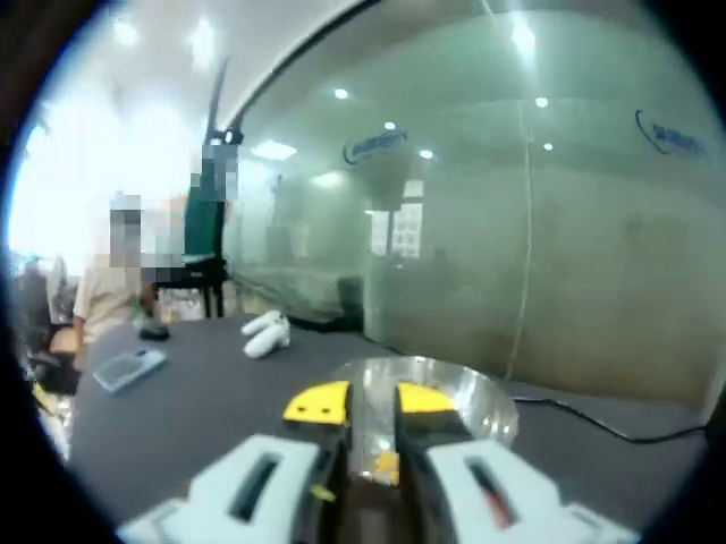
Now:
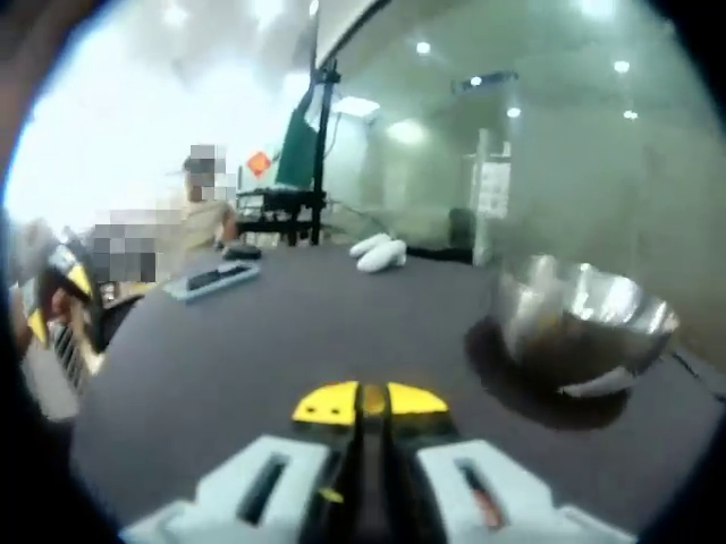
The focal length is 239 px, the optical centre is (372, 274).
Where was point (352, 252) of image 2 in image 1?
[244, 332]
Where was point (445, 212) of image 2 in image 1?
[335, 281]
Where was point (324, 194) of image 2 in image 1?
[225, 262]
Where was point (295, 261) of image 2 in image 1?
[200, 338]
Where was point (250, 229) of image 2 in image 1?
[166, 286]
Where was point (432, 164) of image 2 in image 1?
[327, 230]
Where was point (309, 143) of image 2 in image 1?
[213, 209]
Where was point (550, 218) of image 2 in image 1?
[434, 287]
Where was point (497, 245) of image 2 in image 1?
[385, 312]
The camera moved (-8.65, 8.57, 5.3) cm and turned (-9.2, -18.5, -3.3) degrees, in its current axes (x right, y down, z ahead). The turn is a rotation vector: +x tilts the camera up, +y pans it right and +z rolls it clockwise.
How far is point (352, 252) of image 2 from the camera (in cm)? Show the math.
Same point in image 1: (244, 332)
Lens distortion: too large to triangulate
Depth ≈ 55.7 cm
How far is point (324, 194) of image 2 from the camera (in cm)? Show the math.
Same point in image 1: (225, 262)
Lens distortion: too large to triangulate
Depth ≈ 83.9 cm
